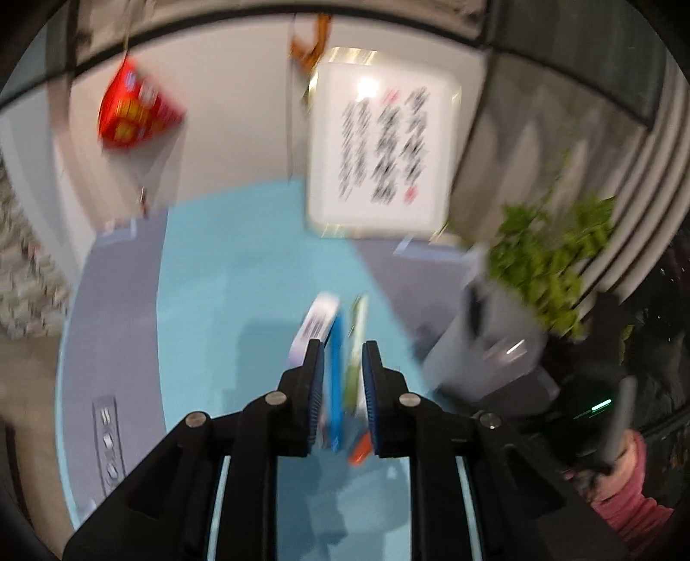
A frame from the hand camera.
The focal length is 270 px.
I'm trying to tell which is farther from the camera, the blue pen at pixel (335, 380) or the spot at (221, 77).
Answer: The spot at (221, 77).
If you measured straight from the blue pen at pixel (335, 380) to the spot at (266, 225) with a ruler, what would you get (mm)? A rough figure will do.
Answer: 230 mm.
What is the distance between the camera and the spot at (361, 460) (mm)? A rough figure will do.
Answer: 173 mm.
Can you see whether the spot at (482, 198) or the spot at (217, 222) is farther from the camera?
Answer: The spot at (482, 198).
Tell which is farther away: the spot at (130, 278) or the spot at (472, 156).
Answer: The spot at (472, 156).
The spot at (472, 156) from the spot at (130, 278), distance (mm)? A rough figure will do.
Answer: 962 mm.
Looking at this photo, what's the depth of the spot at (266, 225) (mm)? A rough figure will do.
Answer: 346 mm.
